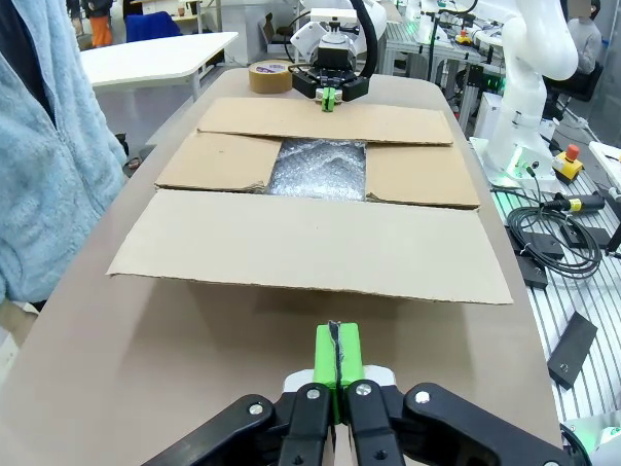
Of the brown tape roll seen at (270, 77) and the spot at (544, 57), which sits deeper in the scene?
The brown tape roll seen at (270, 77), by depth.
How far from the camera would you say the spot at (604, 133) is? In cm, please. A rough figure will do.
Depth: 290 cm.
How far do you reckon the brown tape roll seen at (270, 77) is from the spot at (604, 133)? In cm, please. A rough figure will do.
roughly 384 cm
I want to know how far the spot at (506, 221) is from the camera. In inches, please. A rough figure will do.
Depth: 29 in.
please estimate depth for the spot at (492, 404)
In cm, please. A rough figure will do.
The spot at (492, 404) sits about 31 cm away.
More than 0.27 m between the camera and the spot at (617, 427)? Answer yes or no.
Yes
